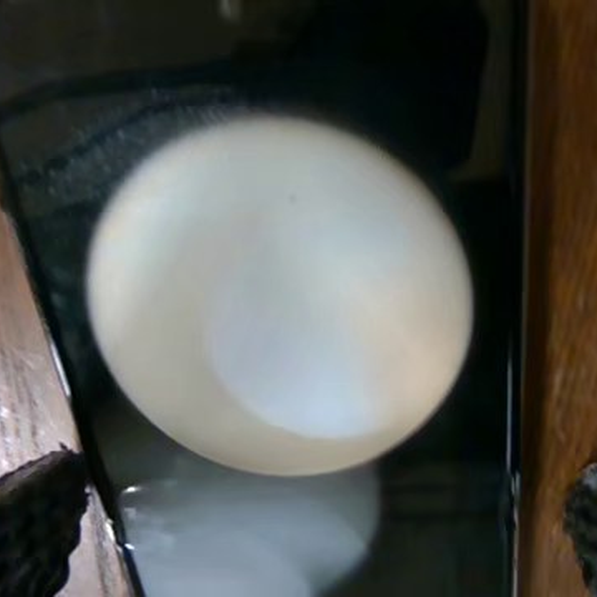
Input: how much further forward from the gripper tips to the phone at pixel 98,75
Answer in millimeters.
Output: 8 millimeters
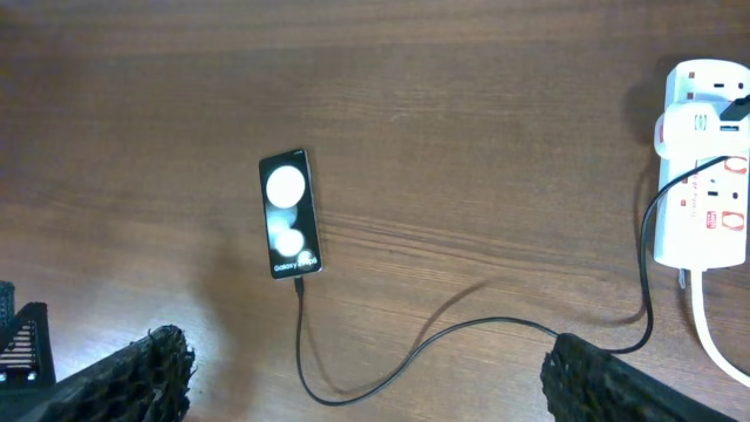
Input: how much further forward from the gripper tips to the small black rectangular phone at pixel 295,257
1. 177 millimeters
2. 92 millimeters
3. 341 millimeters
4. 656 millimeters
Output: 3
